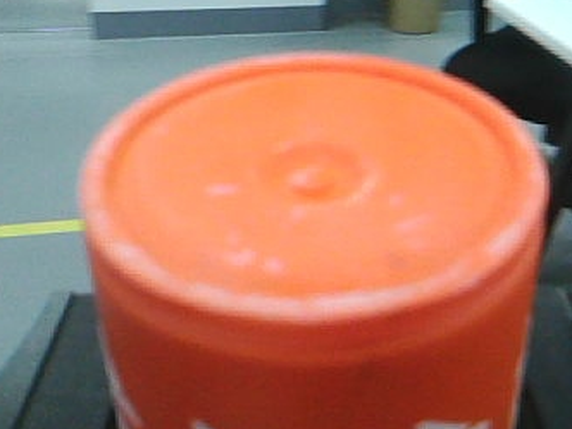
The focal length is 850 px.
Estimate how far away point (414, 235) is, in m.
0.077
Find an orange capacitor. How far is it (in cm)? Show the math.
Location: (316, 226)
Endpoints: (99, 304), (529, 304)
Apparent size = 529 − 99 = 430 px
Actual size ≈ 4.0 cm
Distance = focal length × actual size / apparent size = 850 × 4.0 / 430 = 7.9 cm
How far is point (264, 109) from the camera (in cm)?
9.2
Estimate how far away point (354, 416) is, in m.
0.073
